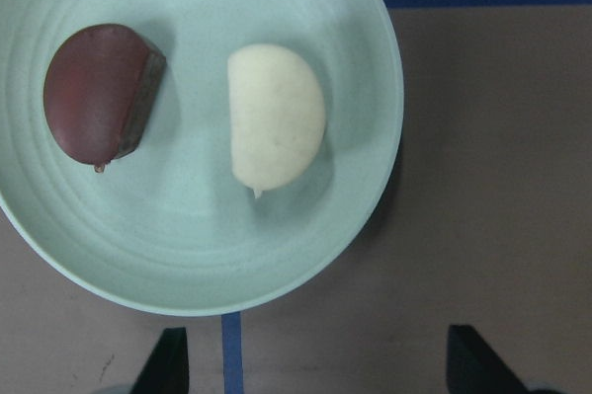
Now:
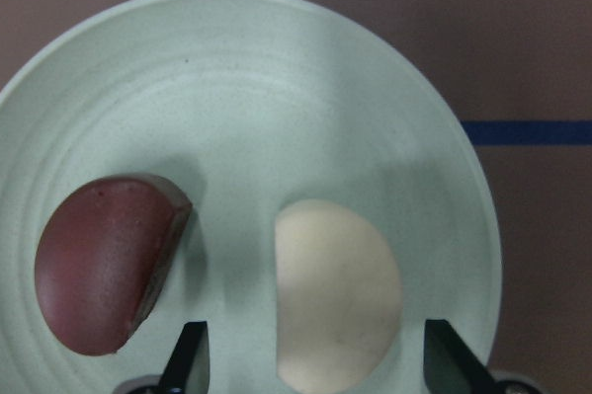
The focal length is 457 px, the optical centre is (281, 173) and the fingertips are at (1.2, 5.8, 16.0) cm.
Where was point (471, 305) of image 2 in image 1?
[383, 128]
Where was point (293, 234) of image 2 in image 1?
[240, 64]
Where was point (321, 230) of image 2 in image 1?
[262, 61]
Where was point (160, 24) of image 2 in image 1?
out of view
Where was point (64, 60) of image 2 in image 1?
out of view
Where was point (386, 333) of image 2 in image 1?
[313, 138]
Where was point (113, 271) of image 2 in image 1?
[103, 95]
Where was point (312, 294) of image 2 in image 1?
[256, 109]
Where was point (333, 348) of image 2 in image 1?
[272, 149]
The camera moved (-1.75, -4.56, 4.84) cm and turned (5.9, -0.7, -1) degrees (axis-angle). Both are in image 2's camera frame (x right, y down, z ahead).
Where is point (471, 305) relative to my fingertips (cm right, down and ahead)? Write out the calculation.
Same point in image 1: (383, 128)
Lens distortion: small
With the camera's turn undone = (383, 128) rotated by (-5.9, 0.7, 1) degrees = (389, 177)
Disparity in y = 177 - 305 = -128 px
Pixels from centre = 177 - 173 = 4 px
Depth = (focal length × move down - pixels from centre × move ahead) / disparity = (457 × (-4.56) - 4 × 4.84) / (-128) = (-2083.92 - 19.36) / (-128) = -2103.28 / (-128) = 16.4 cm
Right of the camera = (x - centre x) × depth / focal length = (471 - 281) × 16.4 / 457 = 6.8 cm
Down from the camera = (y - centre y) × depth / focal length = (305 - 173) × 16.4 / 457 = 4.7 cm
Offset = (right, down, depth) - fingertips = (6.8, 4.7, 16.4) - (1.2, 5.8, 16.0) = (5.6, -1.1, 0.4) cm
Would the fingertips close on that exact spot? no
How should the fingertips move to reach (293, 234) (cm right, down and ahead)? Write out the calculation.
Same point in image 1: (240, 64)
Lens distortion: small
With the camera's turn undone = (240, 64) rotated by (-5.9, 0.7, 1) degrees = (248, 112)
Disparity in y = 112 - 234 = -122 px
Pixels from centre = 112 - 173 = -61 px
Depth = (focal length × move down - pixels from centre × move ahead) / disparity = (457 × (-4.56) - (-61) × 4.84) / (-122) = (-2083.92 - (-295.24)) / (-122) = -1788.68 / (-122) = 14.7 cm
Right of the camera = (x - centre x) × depth / focal length = (293 - 281) × 14.7 / 457 = 0.4 cm
Down from the camera = (y - centre y) × depth / focal length = (234 - 173) × 14.7 / 457 = 2.0 cm
Offset = (right, down, depth) - fingertips = (0.4, 2.0, 14.7) - (1.2, 5.8, 16.0) = (-0.8, -3.8, -1.3) cm
Would the fingertips close on that exact spot? no
